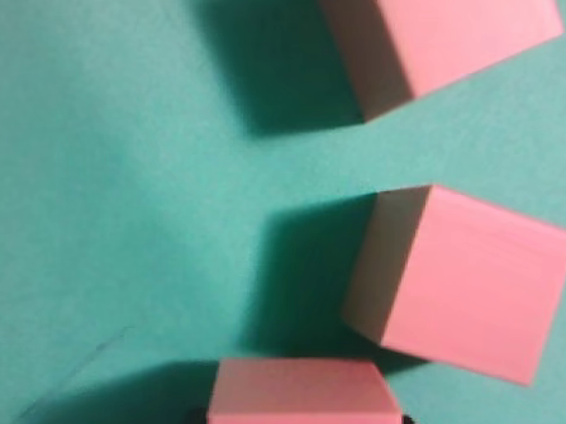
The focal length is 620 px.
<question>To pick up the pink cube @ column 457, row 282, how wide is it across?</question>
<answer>0.040 meters</answer>
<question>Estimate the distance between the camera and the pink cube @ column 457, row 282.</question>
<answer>0.110 meters</answer>
